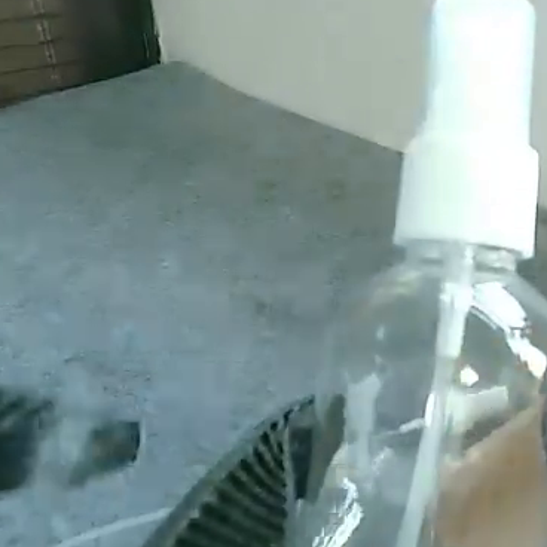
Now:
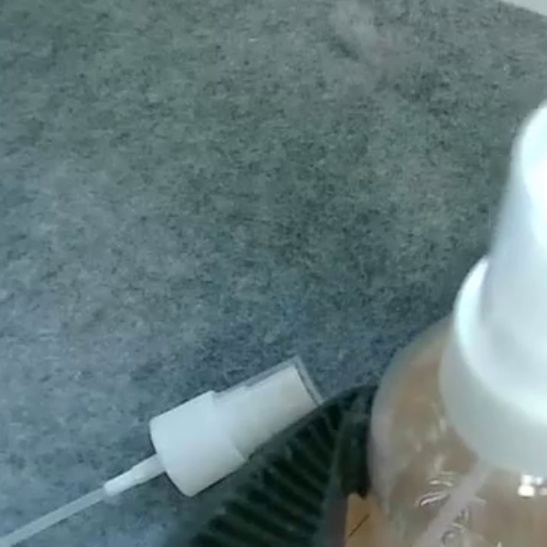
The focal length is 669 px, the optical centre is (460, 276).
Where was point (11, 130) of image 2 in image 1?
[331, 268]
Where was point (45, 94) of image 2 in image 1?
[349, 254]
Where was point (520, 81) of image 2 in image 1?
out of view
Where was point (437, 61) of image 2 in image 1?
out of view
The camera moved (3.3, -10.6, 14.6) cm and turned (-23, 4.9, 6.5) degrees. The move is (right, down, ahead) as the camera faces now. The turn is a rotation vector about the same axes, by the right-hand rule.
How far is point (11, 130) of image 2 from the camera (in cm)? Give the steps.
In image 1: (331, 268)
Lens distortion: small
Without the rotation = (331, 268) rotated by (23, -4.9, -6.5) degrees = (239, 0)
Parallax in x = 239 − 11 = 228 px
Pixels from centre = 239 − 460 = -221 px
Depth = (focal length × move right − pixels from centre × move ahead) ÷ parallax = (669 × 3.3 − (-221) × 14.6) ÷ 228 = (2207.7 − (-3226.6)) ÷ 228 = 5434.3 ÷ 228 = 23.8 cm
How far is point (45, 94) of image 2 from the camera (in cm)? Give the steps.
In image 1: (349, 254)
Lens distortion: small
Without the rotation = (349, 254) rotated by (23, -4.9, -6.5) degrees = (256, -19)
Parallax in x = 256 − 45 = 211 px
Pixels from centre = 256 − 460 = -204 px
Depth = (focal length × move right − pixels from centre × move ahead) ÷ parallax = (669 × 3.3 − (-204) × 14.6) ÷ 211 = (2207.7 − (-2978.4)) ÷ 211 = 5186.1 ÷ 211 = 24.6 cm
